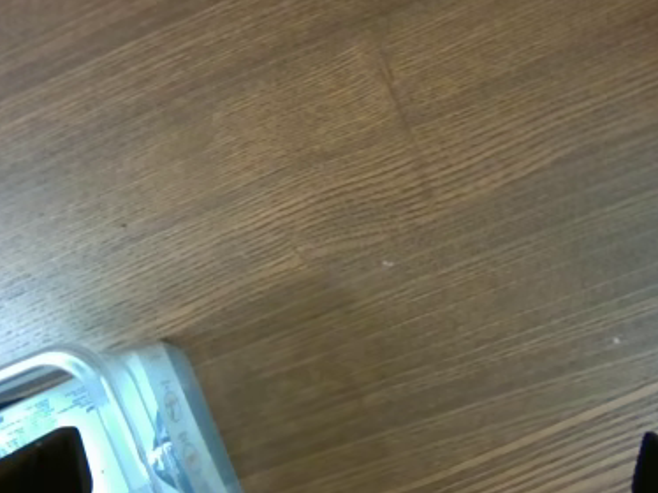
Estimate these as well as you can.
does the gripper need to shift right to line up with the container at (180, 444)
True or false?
false

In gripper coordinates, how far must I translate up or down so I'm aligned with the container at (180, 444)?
Shift 12.2 cm down.

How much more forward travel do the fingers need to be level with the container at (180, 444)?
The container at (180, 444) is 13.0 cm ahead.

